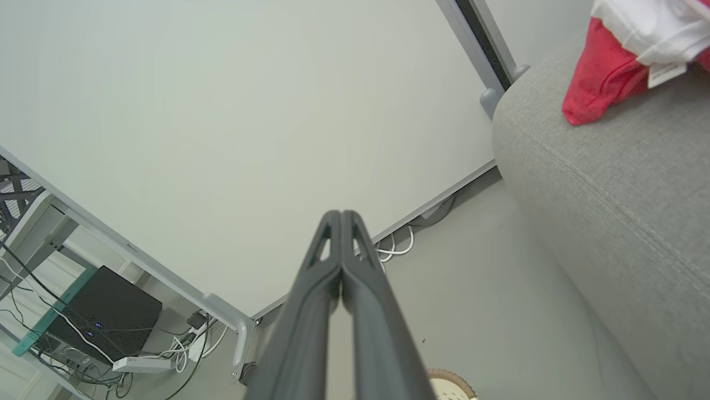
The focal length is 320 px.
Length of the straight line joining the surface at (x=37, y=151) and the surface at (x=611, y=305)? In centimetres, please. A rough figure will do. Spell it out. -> one hundred eleven centimetres
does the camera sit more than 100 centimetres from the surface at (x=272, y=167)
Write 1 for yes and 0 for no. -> 0
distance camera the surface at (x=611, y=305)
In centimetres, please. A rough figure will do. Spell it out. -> twenty-seven centimetres
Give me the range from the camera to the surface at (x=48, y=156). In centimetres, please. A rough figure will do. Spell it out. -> seventy-two centimetres
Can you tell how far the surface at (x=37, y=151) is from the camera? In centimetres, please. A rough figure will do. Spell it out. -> seventy-one centimetres
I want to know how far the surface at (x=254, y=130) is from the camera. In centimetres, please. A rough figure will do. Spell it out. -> seventy-two centimetres
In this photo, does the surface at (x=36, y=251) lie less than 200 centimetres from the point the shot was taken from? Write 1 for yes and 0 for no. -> 1
